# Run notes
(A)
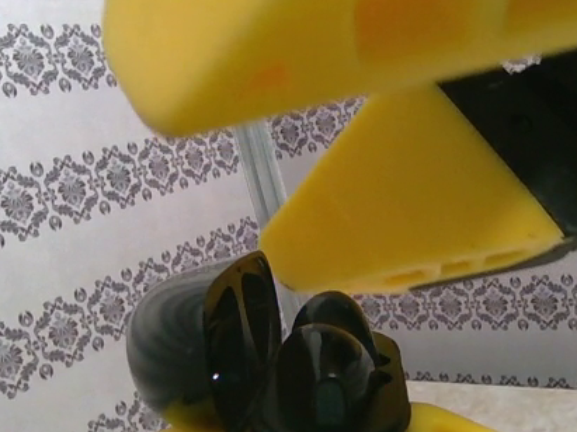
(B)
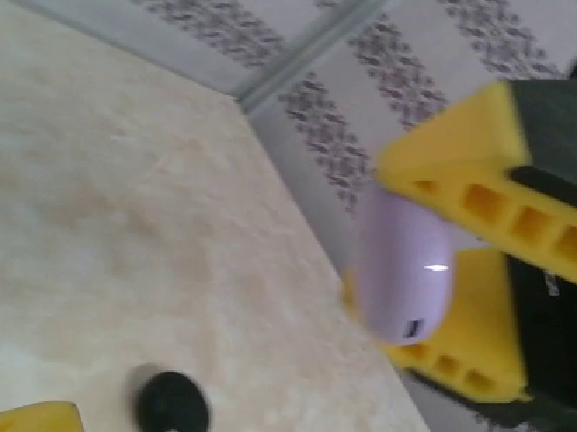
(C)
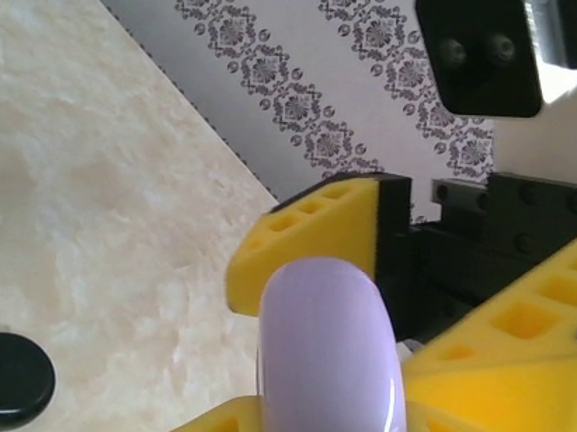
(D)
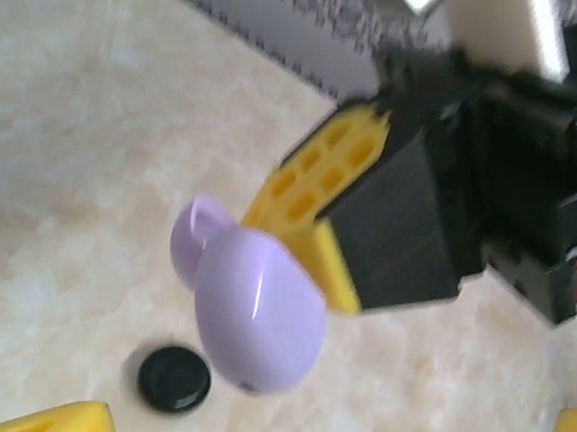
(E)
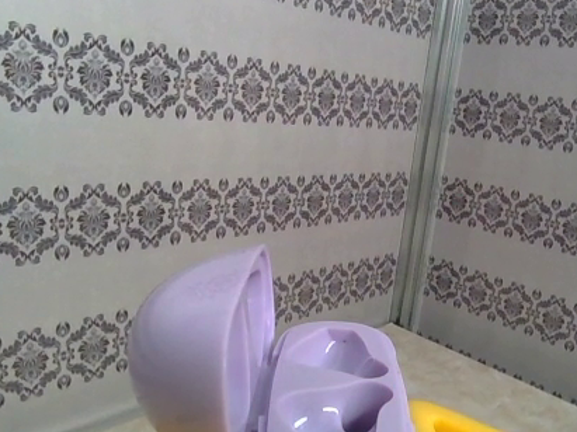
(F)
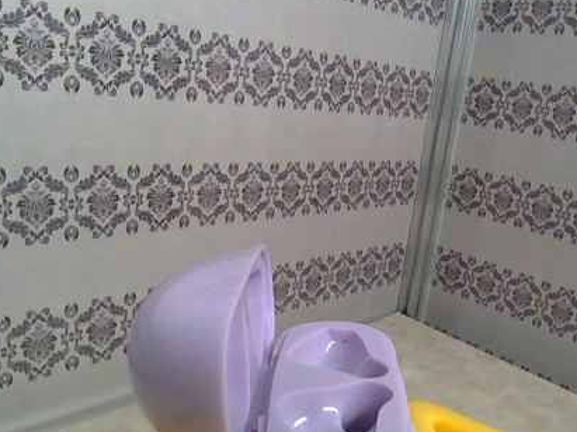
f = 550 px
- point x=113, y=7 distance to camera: 50.1 cm.
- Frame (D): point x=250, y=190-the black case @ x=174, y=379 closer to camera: The black case @ x=174, y=379.
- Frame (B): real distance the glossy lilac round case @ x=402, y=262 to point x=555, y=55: 66.9 cm.
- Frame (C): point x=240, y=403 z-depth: 8.5 cm.
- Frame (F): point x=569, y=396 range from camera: 65.2 cm.
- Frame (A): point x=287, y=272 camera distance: 11.9 cm.
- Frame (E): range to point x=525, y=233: 76.3 cm.
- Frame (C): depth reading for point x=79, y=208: 41.0 cm.
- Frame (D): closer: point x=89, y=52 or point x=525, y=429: Point x=525, y=429.
